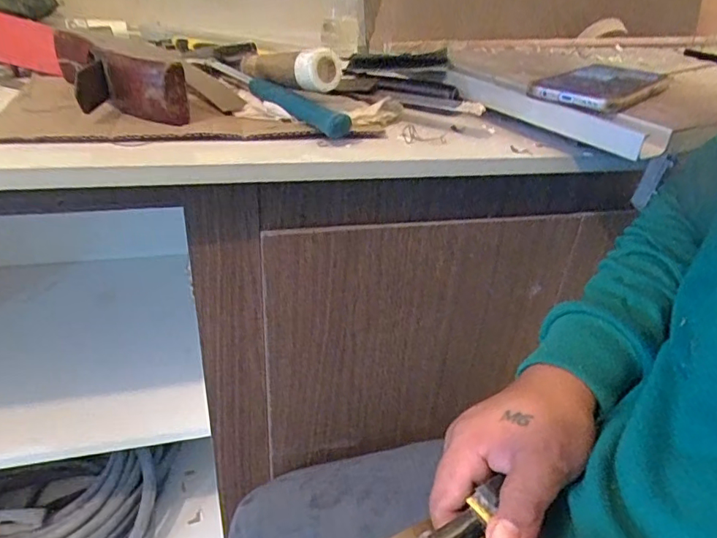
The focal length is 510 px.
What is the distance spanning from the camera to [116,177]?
365 mm

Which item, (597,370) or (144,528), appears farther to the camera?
(144,528)

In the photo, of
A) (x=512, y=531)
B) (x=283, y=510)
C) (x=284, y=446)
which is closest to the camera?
(x=512, y=531)

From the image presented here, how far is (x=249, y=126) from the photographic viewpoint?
1.471ft

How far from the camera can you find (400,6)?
75.3cm

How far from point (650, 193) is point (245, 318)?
0.397 m

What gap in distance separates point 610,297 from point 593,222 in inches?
6.83

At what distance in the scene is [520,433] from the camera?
0.964 ft

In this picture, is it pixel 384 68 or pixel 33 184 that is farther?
pixel 384 68

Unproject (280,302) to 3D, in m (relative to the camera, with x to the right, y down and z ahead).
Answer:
(-0.071, 0.031, 0.469)

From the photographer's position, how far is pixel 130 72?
42.3 centimetres

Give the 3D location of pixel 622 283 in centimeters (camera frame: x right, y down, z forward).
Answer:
(19.1, 1.1, 36.8)

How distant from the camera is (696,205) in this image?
1.221ft

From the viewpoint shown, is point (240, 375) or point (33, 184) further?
point (240, 375)

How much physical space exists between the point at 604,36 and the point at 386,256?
57.7 centimetres

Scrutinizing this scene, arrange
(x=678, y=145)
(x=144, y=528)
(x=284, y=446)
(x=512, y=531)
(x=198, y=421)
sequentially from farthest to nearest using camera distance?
(x=144, y=528) > (x=198, y=421) > (x=284, y=446) > (x=678, y=145) > (x=512, y=531)

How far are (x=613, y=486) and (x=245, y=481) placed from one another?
0.458 meters

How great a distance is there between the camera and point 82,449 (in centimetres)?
64.6

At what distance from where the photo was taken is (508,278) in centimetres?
52.2

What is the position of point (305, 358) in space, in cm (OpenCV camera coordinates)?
(-5.3, 9.0, 51.5)

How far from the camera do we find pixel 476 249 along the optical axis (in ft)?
1.603

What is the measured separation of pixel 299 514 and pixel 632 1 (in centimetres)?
91.1

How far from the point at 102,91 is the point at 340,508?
0.424 meters
